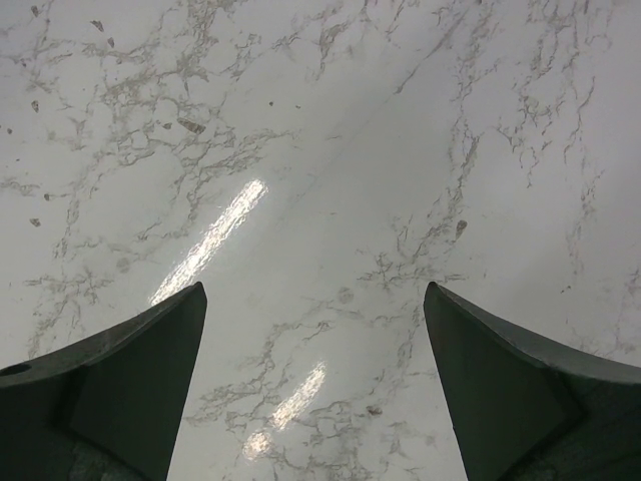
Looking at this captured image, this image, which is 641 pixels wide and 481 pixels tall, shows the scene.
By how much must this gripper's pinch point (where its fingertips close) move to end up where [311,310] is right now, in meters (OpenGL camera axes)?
(-0.004, -0.036, -0.173)

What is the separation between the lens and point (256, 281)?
1.073 feet

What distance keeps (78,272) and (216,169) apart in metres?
0.155

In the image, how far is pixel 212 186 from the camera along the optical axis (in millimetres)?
331

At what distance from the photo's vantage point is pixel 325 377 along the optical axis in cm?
32.1

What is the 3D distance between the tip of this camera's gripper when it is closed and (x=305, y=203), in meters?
0.181

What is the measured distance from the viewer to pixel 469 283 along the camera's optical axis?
0.309m

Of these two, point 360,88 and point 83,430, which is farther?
point 360,88

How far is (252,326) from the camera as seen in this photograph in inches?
12.89

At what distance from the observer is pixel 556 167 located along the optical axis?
302mm

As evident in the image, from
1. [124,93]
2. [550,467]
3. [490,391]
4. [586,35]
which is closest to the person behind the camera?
[550,467]

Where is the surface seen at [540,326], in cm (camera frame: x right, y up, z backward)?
(17.3, -6.6, -30.4)

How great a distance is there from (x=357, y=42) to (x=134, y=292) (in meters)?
0.282

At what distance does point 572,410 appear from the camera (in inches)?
2.54

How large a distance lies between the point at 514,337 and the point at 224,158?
0.928 ft

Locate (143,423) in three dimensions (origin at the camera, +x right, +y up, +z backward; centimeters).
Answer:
(-4.4, -4.6, -9.8)

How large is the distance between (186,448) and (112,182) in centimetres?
23.9

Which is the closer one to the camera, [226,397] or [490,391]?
[490,391]

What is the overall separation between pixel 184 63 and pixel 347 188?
0.177 metres

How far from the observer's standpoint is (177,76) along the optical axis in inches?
13.18

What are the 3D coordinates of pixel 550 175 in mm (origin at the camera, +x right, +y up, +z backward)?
(181, 51, -303)

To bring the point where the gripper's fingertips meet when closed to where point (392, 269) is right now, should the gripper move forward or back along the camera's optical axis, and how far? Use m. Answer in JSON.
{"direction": "forward", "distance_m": 0.167}

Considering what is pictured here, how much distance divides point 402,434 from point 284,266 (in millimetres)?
166

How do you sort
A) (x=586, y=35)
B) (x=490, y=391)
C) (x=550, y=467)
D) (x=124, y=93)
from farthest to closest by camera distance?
1. (x=124, y=93)
2. (x=586, y=35)
3. (x=490, y=391)
4. (x=550, y=467)

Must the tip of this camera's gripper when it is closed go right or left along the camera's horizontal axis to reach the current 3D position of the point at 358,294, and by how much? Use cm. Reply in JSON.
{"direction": "right", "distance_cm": 3.4}

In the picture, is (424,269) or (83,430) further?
(424,269)

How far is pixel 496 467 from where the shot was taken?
0.303ft
